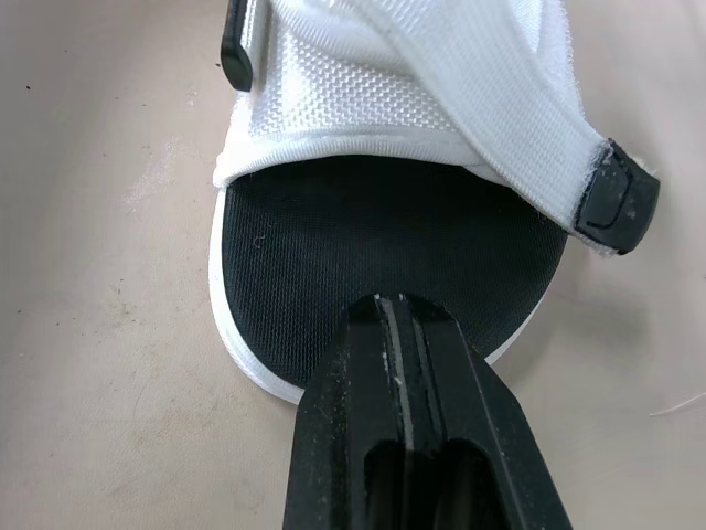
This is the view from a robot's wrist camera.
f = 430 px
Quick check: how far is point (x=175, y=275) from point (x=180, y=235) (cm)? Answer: About 1.2 centimeters.
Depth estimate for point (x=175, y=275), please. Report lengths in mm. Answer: About 110 millimeters.
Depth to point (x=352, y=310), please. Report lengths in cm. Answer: About 8.5 centimeters.
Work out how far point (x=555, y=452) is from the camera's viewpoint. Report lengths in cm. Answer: About 10.9 centimeters.
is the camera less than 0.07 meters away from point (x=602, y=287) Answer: Nope.
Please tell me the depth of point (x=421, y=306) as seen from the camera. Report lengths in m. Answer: About 0.083 meters.
